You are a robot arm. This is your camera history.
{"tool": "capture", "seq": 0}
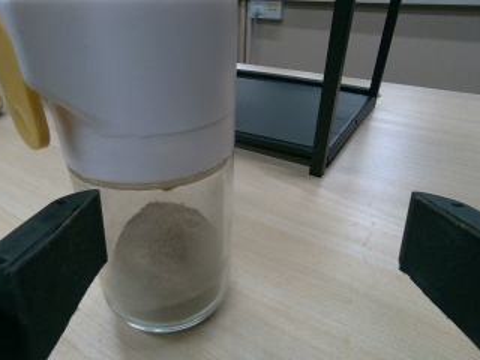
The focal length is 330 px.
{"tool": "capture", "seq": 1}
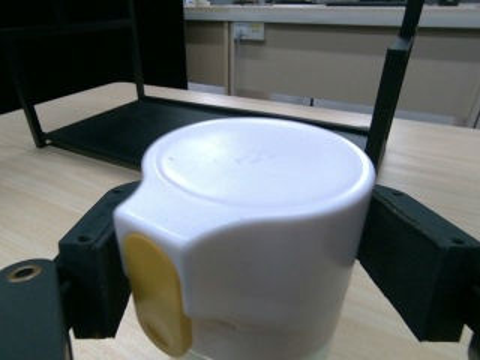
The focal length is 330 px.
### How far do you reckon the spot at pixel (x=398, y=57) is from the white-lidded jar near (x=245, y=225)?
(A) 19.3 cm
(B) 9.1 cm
A

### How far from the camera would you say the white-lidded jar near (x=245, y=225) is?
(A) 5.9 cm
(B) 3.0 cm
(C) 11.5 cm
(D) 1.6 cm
A

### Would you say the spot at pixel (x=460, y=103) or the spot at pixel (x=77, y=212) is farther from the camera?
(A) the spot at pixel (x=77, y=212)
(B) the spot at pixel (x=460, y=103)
B

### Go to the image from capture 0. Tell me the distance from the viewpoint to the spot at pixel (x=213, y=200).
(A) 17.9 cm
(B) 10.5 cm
B

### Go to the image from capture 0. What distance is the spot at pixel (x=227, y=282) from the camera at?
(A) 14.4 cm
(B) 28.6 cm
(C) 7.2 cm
A

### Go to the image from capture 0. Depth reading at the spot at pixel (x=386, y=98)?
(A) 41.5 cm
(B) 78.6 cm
A

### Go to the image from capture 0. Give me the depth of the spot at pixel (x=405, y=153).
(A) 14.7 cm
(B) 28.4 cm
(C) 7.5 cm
B

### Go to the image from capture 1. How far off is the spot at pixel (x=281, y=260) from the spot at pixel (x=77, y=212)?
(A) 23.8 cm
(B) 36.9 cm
A

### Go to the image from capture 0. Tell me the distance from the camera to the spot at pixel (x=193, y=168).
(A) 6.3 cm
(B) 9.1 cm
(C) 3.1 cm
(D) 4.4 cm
B

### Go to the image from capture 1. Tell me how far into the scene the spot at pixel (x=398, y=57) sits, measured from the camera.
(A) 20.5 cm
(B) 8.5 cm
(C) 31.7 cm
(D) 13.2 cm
A

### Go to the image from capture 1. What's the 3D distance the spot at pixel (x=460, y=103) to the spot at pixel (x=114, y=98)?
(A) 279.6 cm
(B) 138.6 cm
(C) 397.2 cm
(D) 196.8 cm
B

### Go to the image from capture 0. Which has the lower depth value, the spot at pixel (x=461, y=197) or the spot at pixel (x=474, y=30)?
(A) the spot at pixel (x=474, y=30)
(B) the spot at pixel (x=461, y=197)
B

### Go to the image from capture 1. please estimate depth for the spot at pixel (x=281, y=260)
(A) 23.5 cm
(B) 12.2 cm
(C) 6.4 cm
C

